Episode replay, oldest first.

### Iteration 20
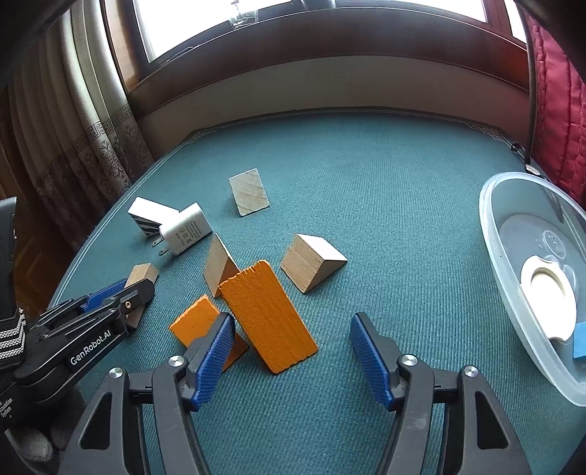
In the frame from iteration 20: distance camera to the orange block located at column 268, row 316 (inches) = 4.5

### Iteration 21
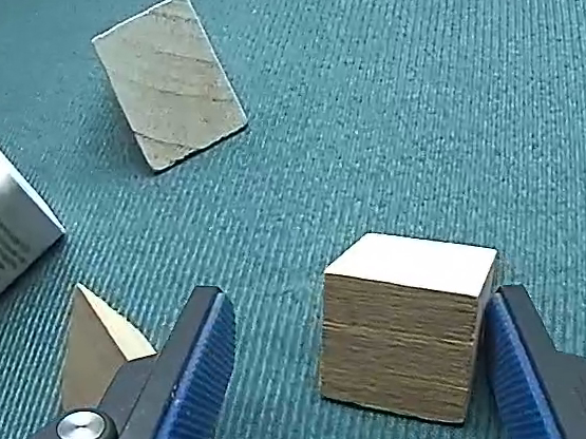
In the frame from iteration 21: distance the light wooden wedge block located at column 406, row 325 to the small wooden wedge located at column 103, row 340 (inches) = 2.3
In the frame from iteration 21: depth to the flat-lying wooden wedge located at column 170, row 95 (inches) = 6.8
